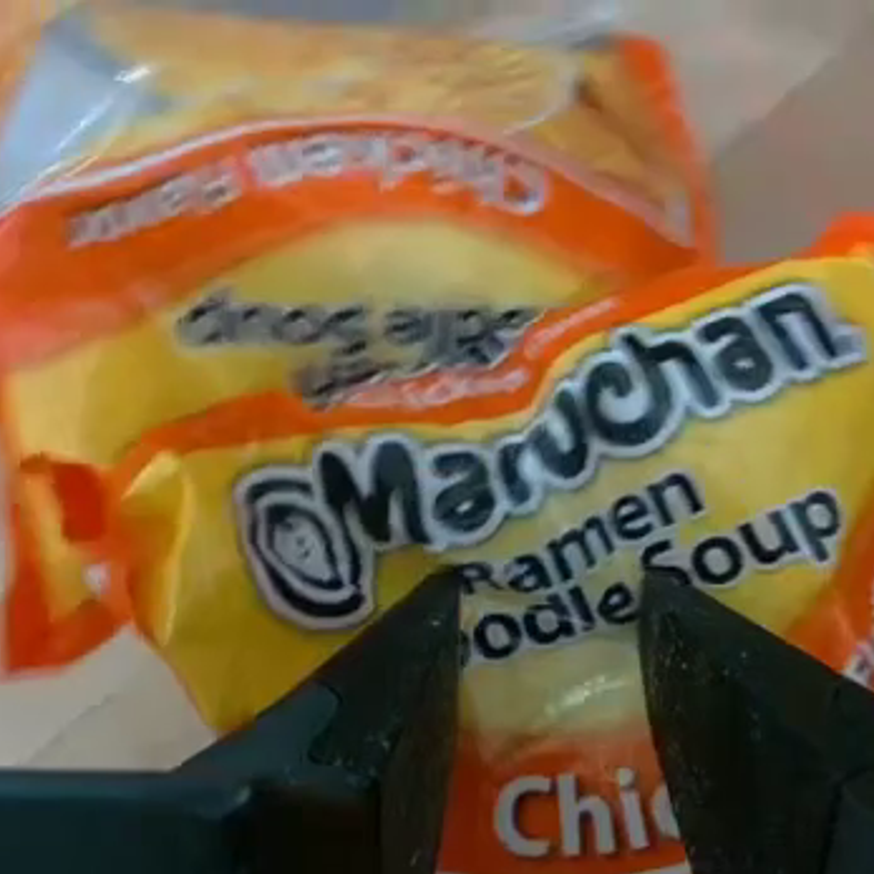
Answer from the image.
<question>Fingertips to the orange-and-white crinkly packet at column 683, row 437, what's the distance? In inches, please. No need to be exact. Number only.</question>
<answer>1</answer>
